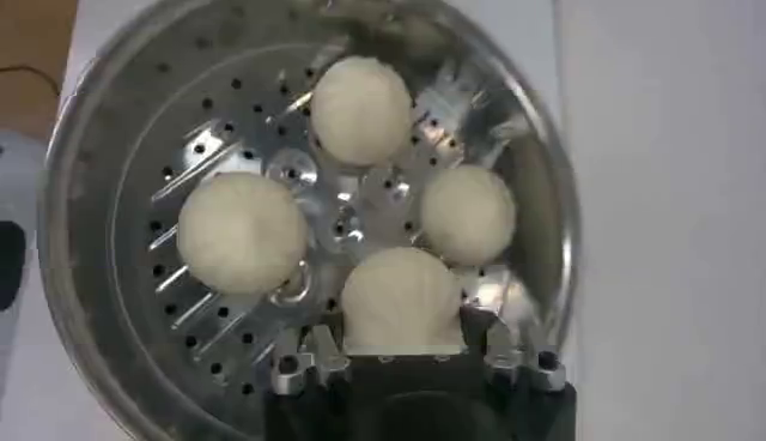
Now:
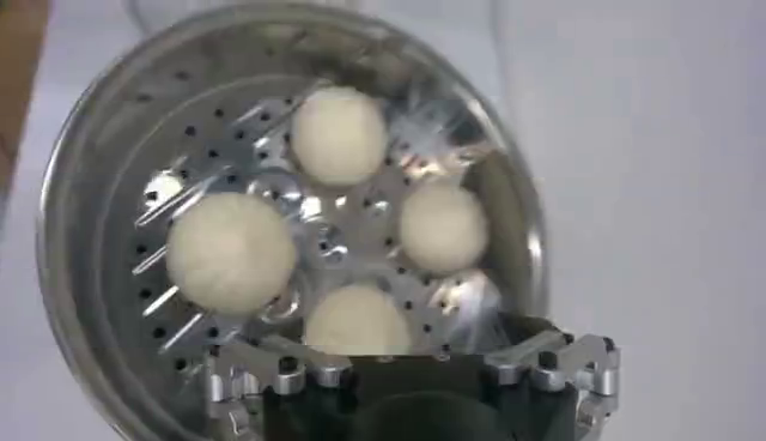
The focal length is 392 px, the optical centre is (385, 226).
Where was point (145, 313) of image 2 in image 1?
[158, 289]
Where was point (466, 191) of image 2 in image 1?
[495, 174]
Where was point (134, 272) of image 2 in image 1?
[150, 247]
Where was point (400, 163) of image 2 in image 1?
[427, 141]
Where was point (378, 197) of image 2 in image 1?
[401, 178]
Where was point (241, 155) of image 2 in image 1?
[258, 130]
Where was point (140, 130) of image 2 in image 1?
[155, 102]
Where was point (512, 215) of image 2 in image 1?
[545, 204]
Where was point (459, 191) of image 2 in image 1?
[487, 174]
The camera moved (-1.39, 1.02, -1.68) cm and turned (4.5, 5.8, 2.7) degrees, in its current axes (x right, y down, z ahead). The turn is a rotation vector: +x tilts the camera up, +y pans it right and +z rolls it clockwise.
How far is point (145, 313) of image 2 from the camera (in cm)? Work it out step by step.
Same point in image 1: (158, 289)
Lens distortion: small
Corrected for the turn = (158, 289) rotated by (-4.5, -5.8, -2.7) degrees = (101, 339)
Parallax in x = 101 - 145 = -44 px
Pixels from centre = 101 - 385 = -284 px
Depth = (focal length · move right - pixels from centre · move ahead) / parallax = (392 · (-1.39) - (-284) · (-1.68)) / (-44) = (-544.88 - 477.12) / (-44) = -1022 / (-44) = 23.2 cm
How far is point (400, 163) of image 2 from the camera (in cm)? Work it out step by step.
Same point in image 1: (427, 141)
Lens distortion: small
Corrected for the turn = (427, 141) rotated by (-4.5, -5.8, -2.7) degrees = (384, 172)
Parallax in x = 384 - 400 = -16 px
Pixels from centre = 384 - 385 = -1 px
Depth = (focal length · move right - pixels from centre · move ahead) / parallax = (392 · (-1.39) - (-1) · (-1.68)) / (-16) = (-544.88 - 1.68) / (-16) = -546.56 / (-16) = 34.2 cm
